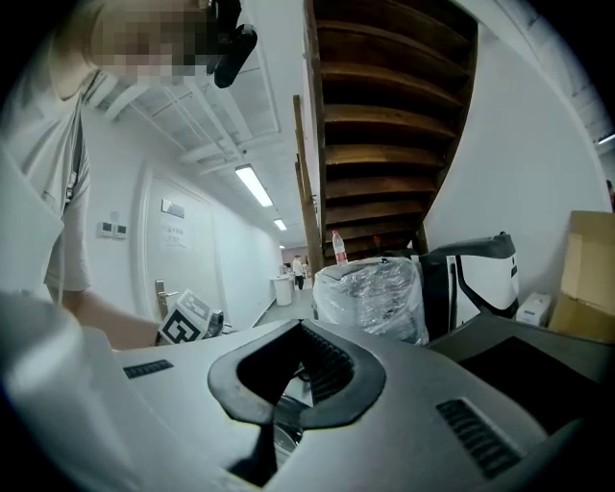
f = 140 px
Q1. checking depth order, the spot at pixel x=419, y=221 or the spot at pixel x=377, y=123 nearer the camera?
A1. spot at pixel x=377, y=123

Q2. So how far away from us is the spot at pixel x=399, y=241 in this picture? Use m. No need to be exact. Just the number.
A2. 1.7

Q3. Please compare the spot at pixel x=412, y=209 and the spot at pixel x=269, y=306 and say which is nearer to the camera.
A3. spot at pixel x=412, y=209

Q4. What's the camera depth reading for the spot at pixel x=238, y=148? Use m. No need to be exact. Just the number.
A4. 1.2

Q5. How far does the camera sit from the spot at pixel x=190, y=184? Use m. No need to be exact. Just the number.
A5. 1.3

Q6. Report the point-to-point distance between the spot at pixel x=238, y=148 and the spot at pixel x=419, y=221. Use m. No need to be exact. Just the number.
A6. 2.1

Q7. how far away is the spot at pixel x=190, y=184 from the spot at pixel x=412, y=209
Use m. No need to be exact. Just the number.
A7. 2.4

